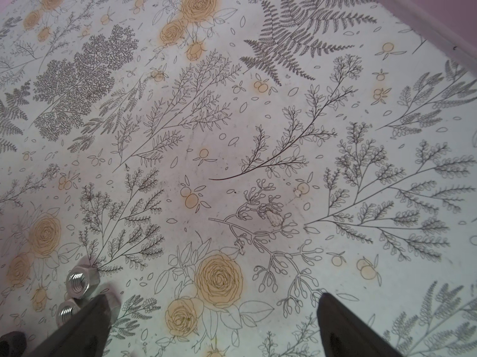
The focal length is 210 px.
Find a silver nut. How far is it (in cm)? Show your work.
Pixel: (82, 278)
Edge pixels: (67, 277), (96, 287)
Apparent span = sqrt((96 - 67)**2 + (287 - 277)**2) = 31 px
Actual span ~ 2.7 cm
Distance from the camera = focal length * actual span / apparent span = 210 * 2.7 / 31 = 18.3 cm
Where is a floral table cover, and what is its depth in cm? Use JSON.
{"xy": [256, 155], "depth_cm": 18.8}
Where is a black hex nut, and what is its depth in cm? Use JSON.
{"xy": [10, 345], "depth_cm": 19.0}
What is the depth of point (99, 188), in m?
0.217
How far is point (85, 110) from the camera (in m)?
0.242
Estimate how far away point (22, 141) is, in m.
0.254
